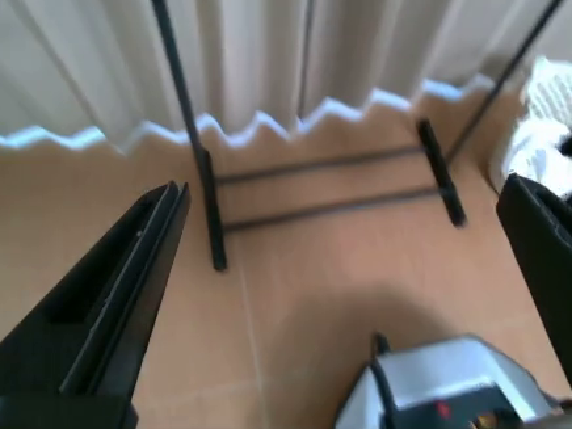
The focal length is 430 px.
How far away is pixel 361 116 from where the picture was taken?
1.506 meters

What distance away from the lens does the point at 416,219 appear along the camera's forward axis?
1.339 metres

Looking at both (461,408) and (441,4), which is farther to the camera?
(441,4)

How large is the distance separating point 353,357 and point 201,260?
509 mm

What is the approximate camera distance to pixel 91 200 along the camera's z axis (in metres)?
1.345

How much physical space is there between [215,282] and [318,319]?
0.307 m

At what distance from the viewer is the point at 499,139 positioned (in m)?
1.478

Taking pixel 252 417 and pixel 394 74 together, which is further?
pixel 394 74

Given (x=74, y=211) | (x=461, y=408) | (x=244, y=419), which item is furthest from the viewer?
(x=74, y=211)

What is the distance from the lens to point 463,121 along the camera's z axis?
1508 millimetres

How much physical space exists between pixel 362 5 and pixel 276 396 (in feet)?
3.395

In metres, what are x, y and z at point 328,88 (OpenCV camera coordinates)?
(0.141, -0.415, 1.407)

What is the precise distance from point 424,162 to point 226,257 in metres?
0.724

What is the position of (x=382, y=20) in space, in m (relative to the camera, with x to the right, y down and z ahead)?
(0.257, -0.517, 1.126)

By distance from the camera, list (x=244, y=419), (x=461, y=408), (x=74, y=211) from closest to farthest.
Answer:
(x=461, y=408) → (x=244, y=419) → (x=74, y=211)

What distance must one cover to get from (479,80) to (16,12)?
140.6 centimetres

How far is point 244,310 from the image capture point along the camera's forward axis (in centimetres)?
121.0

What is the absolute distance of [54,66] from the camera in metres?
1.113

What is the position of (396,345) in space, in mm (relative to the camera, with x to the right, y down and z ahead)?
(306, 360, 1176)

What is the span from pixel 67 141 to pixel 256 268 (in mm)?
739

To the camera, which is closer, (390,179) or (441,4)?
(441,4)

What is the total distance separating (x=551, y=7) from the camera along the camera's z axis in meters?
0.810

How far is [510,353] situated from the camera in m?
1.172
